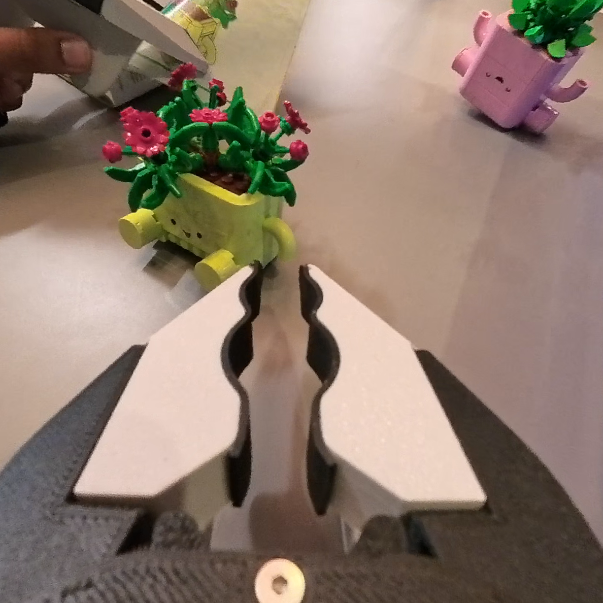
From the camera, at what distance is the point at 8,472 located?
0.064 meters

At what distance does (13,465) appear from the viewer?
0.215 ft

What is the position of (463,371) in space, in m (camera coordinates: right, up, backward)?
(0.066, -0.029, -0.172)

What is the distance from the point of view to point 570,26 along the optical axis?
226 mm

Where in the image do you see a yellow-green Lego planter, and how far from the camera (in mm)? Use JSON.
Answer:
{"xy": [217, 222], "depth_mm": 169}

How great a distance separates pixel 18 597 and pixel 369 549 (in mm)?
46

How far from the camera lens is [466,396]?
3.28 inches

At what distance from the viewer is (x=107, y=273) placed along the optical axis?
0.646 feet

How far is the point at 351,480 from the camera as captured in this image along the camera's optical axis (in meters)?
0.069

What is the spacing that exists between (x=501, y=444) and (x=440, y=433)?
0.034ft

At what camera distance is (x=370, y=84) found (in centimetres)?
30.8

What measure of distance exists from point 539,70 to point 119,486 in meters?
0.286

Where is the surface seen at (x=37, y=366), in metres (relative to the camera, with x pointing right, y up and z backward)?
(-0.111, -0.027, -0.167)

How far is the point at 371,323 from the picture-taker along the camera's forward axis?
0.103 metres
